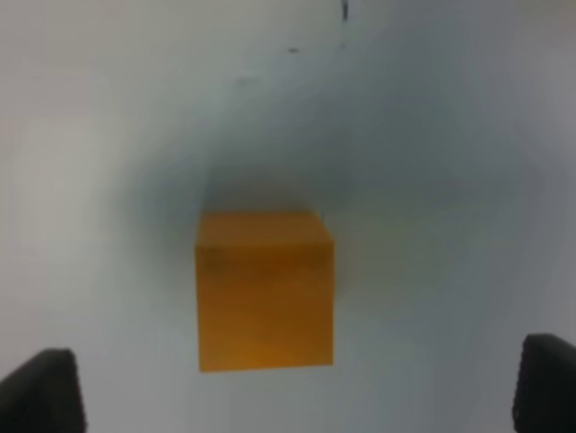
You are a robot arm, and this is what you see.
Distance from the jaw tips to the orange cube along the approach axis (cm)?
4.7 cm
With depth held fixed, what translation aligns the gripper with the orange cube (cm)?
0.4 cm left and 0.0 cm up
